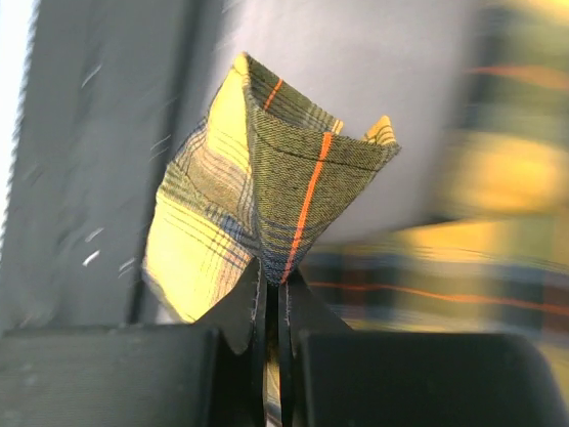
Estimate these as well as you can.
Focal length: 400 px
[request] So how far away from us is the point at x=128, y=281 in this picture?
[reply] Roughly 0.303 m.
[request] How big is the depth gap between the point at x=475, y=15 and the point at x=60, y=354?
[reply] Around 0.235 m deeper.
[request] Camera distance of the point at x=556, y=109?
[reply] 0.251 m, roughly.
[request] How far would I have to move to get from the point at x=62, y=104 to the point at x=556, y=109 in a straight line?
[reply] My estimate is 0.331 m.
[request] The point at x=57, y=278 nearer to the lens than the point at x=170, y=239? (yes/no)
[reply] no
[request] The point at x=62, y=104 — depth?
[reply] It's roughly 0.285 m from the lens.
